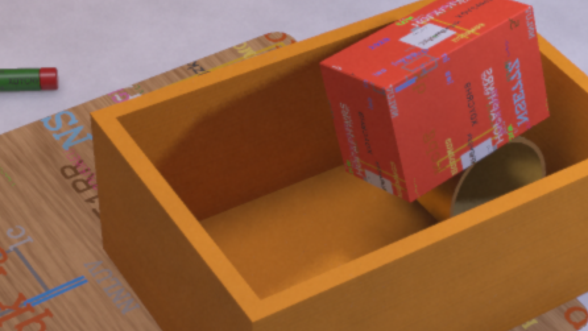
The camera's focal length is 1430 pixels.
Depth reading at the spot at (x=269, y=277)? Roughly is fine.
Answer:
About 38 in.
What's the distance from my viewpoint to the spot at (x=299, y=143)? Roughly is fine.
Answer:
About 40 in.
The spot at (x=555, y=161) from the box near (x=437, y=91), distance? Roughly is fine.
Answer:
About 6 in.
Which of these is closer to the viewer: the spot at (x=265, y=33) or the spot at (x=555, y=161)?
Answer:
The spot at (x=555, y=161).
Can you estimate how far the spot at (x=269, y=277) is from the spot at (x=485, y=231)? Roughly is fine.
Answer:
About 7 in.
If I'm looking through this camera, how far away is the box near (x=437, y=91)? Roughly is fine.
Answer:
About 34 in.
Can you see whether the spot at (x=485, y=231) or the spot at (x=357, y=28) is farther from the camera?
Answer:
The spot at (x=357, y=28).
